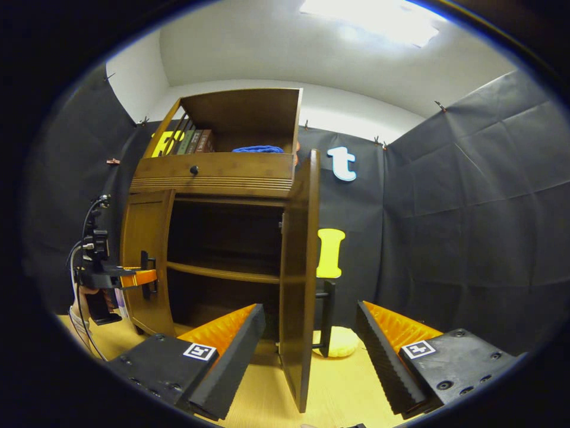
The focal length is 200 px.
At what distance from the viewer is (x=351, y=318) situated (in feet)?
3.104

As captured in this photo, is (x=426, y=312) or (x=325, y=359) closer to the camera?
(x=325, y=359)

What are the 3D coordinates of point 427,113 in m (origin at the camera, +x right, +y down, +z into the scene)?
(2.013, -1.727, 1.816)

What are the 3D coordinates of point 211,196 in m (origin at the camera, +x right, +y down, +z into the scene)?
(-0.200, -0.054, 0.485)

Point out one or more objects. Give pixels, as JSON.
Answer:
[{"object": "light wooden floor", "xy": [336, 387]}]

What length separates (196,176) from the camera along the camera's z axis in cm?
49.5

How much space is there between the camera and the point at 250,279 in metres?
0.442

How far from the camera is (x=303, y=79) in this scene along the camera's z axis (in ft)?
5.897

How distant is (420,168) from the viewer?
799 mm

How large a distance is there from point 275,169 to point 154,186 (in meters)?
0.383

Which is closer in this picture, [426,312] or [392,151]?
[426,312]

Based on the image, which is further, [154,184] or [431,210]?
[431,210]

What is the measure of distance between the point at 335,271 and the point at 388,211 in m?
0.526

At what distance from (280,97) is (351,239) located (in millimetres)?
921

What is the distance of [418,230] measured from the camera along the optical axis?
0.768 metres

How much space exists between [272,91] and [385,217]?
1.002 m

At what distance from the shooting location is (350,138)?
4.009 ft

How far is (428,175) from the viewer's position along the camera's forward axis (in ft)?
2.421
